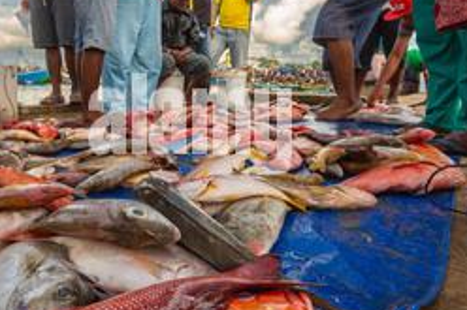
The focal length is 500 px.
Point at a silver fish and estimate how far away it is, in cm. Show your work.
Position in the image: (130, 263)
Endpoints: (68, 258), (211, 271)
Size in pixels = √((211 - 68)² + (271 - 258)²) = 144 px
Physical size ≈ 23.2 cm
Depth = focal length × physical size / size in pixels = 500 × 23.2 / 144 = 80.6 cm
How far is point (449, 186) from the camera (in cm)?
122.1
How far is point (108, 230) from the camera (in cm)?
86.0
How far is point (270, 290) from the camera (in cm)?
69.7
